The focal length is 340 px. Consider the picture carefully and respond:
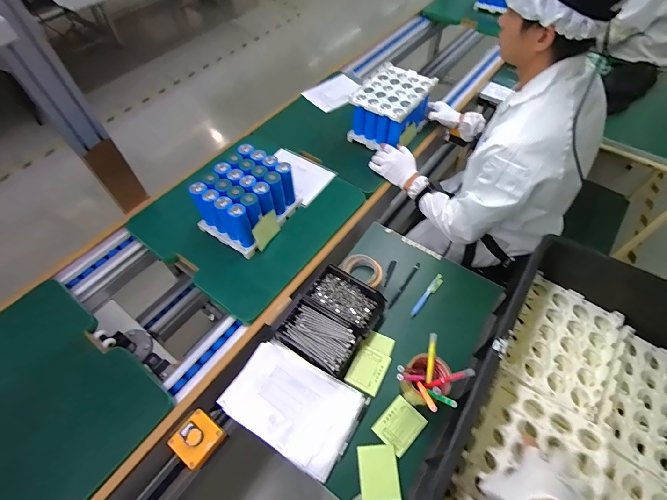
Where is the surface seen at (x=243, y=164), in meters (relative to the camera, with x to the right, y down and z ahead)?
(-0.230, -0.219, 0.880)

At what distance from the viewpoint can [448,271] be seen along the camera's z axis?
35.44 inches

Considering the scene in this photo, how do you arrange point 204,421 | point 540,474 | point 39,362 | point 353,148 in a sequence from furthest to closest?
point 353,148 > point 39,362 > point 204,421 > point 540,474

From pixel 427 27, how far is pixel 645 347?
1600mm

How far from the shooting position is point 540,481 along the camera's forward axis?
1.562ft

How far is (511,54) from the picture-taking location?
2.329 ft

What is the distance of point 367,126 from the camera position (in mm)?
1085

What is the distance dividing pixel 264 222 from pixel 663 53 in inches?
71.35

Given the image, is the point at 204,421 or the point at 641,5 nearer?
the point at 204,421

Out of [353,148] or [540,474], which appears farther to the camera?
[353,148]

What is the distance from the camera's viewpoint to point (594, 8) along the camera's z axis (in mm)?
562

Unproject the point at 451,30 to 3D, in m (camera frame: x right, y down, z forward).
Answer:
(0.799, -1.485, 2.329)

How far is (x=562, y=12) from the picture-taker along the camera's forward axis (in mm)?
604

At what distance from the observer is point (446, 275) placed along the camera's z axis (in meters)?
0.894

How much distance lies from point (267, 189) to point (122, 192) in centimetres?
51.5

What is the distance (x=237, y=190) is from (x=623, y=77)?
59.33 inches

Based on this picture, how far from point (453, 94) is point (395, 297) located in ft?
3.060

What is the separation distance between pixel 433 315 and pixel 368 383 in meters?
0.228

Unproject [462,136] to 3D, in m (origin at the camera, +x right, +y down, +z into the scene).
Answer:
(0.435, -0.383, 1.159)

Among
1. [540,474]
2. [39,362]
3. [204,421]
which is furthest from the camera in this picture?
[39,362]

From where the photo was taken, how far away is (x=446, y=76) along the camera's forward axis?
2.303m

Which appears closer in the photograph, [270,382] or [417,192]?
[270,382]

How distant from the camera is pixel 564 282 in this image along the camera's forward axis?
71.1 cm
